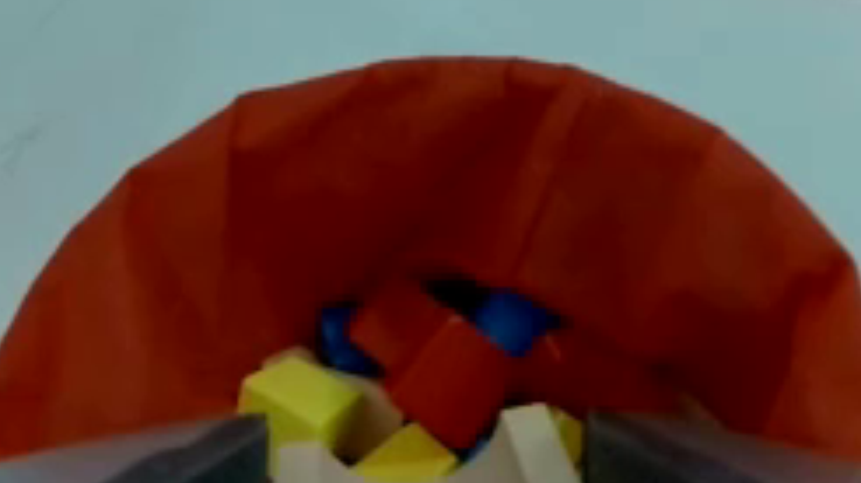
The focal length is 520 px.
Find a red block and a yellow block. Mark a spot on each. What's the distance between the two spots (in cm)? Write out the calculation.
Red block: pixel (456, 383), depth ≈ 14.2 cm
Yellow block: pixel (407, 456), depth ≈ 14.9 cm
Difference in the image plane ≈ 3.1 cm
Depth difference = 14.9 − 14.2 = 0.7 cm
Distance = √(difference in the image plane² + depth difference²) = √(3.1² + 0.7²) = 3.2 cm
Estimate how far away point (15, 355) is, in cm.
9.5
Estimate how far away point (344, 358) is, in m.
0.185
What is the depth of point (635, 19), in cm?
45.0
